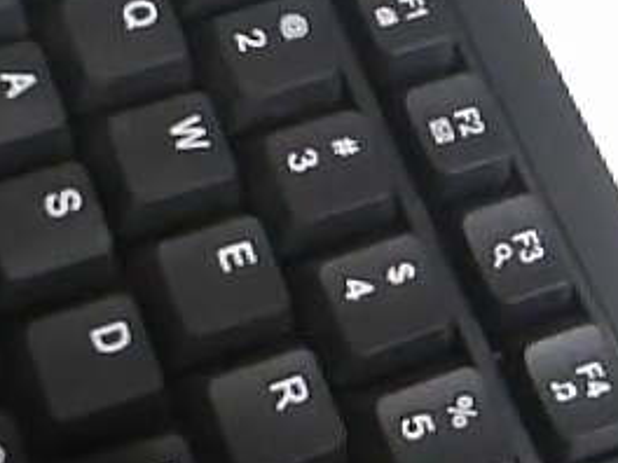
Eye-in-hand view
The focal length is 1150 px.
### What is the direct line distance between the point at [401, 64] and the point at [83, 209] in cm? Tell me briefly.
Looks like 4.9 centimetres.

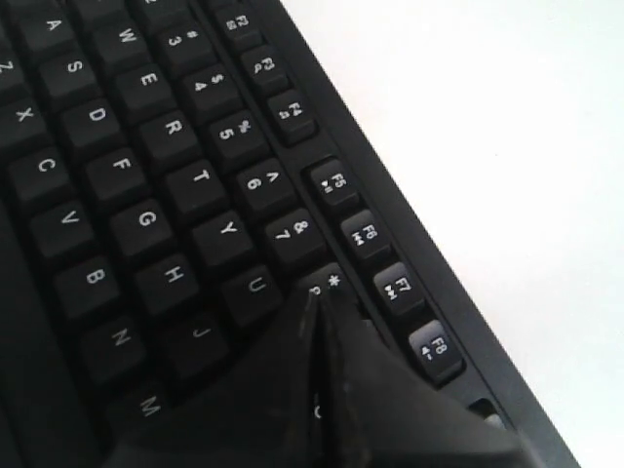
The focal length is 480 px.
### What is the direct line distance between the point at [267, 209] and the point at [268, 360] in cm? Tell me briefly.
Looks like 7.0 centimetres.

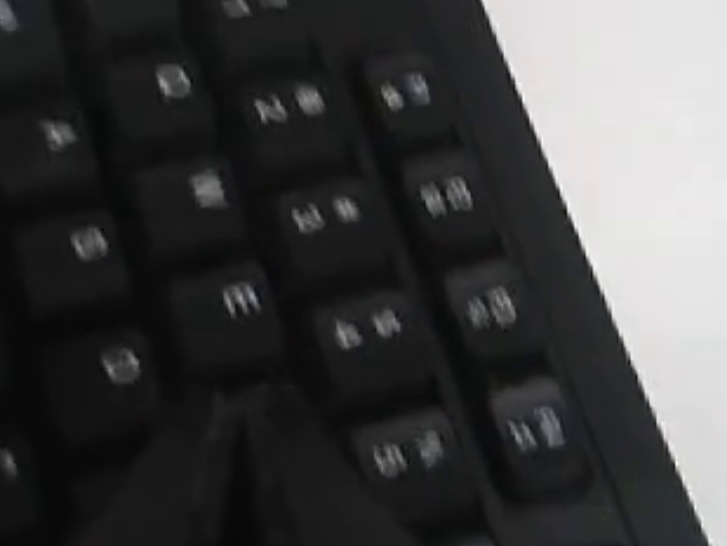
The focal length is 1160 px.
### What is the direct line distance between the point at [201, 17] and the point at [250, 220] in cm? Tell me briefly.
Looks like 3.4 centimetres.

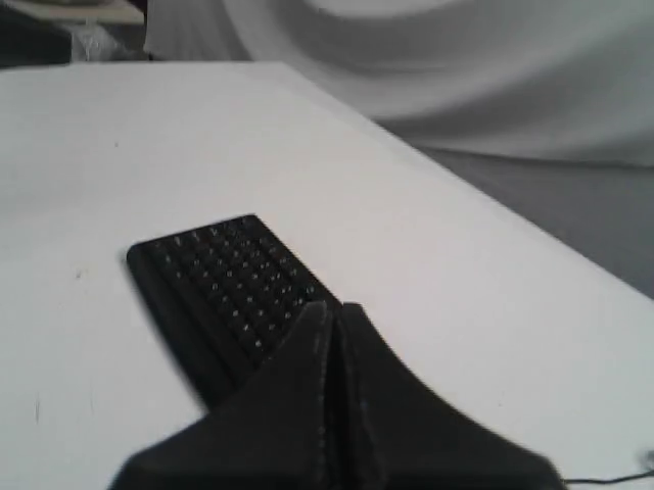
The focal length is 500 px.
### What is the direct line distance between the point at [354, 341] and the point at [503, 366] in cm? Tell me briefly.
Looks like 42.8 centimetres.

